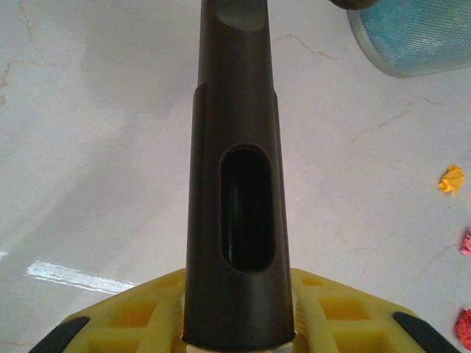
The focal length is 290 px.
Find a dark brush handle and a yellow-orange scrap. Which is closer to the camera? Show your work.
Dark brush handle: at (235, 147), depth ≈ 7.0 cm
Yellow-orange scrap: at (452, 179), depth ≈ 46.2 cm
Comparison: 7.0 < 46.2
Answer: dark brush handle
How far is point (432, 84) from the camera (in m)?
0.440
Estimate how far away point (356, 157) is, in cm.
38.8
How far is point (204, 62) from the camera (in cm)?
8.1
